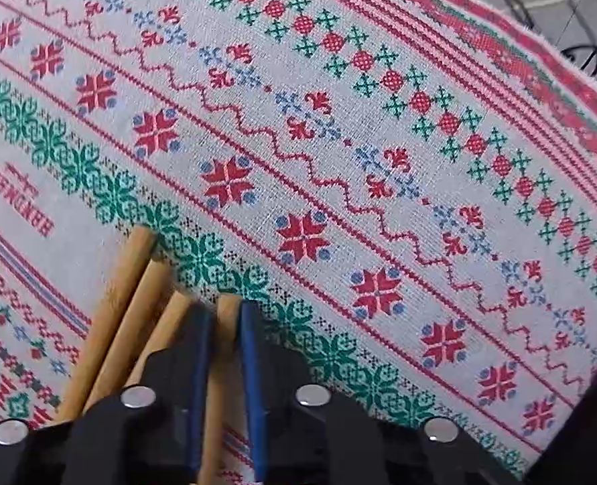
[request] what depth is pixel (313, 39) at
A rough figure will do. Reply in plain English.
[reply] Pixel (313, 39) sits about 5 inches away.
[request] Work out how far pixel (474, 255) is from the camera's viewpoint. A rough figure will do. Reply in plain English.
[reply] Its depth is about 5 inches.
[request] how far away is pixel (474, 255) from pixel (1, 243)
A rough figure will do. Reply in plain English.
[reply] It comes to 7 inches.
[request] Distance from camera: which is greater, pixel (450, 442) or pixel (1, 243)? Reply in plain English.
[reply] pixel (1, 243)
